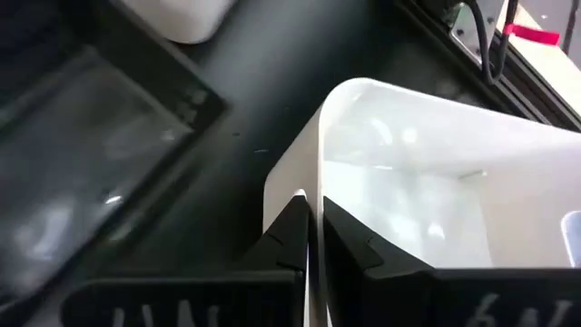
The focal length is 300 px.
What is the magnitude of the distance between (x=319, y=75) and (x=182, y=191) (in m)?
0.15

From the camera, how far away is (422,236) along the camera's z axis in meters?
0.21

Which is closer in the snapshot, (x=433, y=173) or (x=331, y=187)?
(x=331, y=187)

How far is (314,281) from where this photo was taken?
0.09m

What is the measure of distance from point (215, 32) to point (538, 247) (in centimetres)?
27.9

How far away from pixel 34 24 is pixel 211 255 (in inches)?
6.32

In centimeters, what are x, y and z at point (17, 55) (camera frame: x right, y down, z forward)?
(-14.1, -5.7, 15.4)

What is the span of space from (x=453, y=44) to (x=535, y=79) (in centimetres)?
13.3

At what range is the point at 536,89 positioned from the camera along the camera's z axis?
358 millimetres

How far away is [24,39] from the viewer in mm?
151

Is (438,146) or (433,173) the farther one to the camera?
(433,173)

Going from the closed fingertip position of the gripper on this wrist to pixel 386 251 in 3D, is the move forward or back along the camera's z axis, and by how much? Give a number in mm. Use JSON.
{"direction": "back", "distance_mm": 44}

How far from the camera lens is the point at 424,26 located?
312mm

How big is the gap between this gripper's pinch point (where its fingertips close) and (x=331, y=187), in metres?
0.08

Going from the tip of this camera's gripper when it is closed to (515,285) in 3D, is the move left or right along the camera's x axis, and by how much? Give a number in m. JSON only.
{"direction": "right", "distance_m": 0.017}

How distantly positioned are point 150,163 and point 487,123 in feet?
0.66

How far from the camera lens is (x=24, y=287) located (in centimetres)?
15.8

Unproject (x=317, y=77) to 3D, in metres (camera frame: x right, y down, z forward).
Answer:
(0.025, -0.074, 0.254)

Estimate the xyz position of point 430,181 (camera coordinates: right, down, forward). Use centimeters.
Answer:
(10.7, 1.3, 22.3)

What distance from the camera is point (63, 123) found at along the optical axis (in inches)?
6.99

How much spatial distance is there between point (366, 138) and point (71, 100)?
18.1cm

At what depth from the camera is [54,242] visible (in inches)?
6.53

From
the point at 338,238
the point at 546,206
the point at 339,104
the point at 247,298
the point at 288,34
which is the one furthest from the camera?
the point at 288,34

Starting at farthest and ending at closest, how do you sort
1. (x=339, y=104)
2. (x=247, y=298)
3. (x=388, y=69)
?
(x=388, y=69), (x=339, y=104), (x=247, y=298)

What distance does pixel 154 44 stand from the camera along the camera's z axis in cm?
15.7

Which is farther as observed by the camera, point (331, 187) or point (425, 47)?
point (425, 47)

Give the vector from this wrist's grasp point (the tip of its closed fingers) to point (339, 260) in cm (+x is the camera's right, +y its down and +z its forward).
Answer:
(0.2, 0.4, -3.9)
